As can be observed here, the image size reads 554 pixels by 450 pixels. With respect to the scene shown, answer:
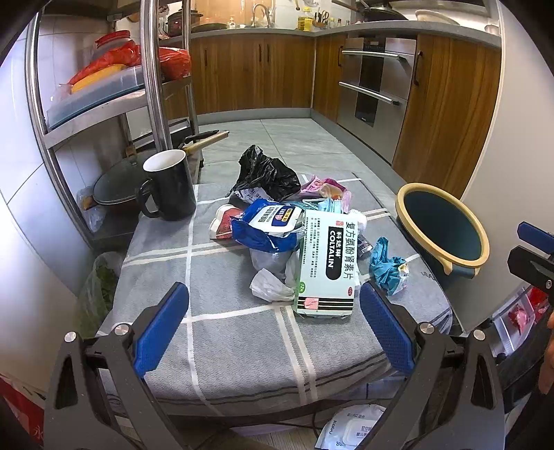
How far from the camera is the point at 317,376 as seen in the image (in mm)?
192

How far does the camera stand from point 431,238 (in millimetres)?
472

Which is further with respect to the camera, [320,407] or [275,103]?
[275,103]

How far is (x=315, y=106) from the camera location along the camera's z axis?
154.5 cm

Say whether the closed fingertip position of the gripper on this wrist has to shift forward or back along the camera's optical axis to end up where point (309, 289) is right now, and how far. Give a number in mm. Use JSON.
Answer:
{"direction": "forward", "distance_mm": 103}

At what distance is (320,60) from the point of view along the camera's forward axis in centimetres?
122.9

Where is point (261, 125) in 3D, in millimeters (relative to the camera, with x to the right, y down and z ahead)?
(-102, -781, 1493)

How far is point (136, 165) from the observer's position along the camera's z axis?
57.2 centimetres

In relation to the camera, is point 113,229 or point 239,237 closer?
point 239,237

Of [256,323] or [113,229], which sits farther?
[113,229]

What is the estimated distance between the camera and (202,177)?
93.3 centimetres

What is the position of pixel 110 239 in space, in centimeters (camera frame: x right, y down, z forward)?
(-48.5, 3.5, 49.2)

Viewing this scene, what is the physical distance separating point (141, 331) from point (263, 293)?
0.199m

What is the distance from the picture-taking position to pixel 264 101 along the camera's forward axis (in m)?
1.510

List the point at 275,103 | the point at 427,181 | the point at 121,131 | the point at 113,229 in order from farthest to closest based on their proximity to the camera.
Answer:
the point at 275,103
the point at 121,131
the point at 427,181
the point at 113,229

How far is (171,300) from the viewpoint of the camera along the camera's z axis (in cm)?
8.9

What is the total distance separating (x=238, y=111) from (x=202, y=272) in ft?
5.236

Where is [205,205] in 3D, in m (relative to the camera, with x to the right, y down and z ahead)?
(-0.139, -0.045, 0.409)

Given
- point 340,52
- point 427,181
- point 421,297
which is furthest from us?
point 340,52

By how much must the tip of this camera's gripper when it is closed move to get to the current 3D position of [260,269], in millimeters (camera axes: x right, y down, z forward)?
(-18, 19, 140)

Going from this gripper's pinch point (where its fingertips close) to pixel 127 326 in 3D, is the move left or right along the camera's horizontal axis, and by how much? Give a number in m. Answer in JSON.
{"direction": "left", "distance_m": 0.059}

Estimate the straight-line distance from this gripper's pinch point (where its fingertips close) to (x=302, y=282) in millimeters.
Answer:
114

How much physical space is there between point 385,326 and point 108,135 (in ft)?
3.398

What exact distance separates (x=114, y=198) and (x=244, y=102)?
1399mm

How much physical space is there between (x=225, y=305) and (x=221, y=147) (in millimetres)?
1118

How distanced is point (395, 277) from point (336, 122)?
1.320 meters

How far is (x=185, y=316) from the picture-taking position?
0.790 feet
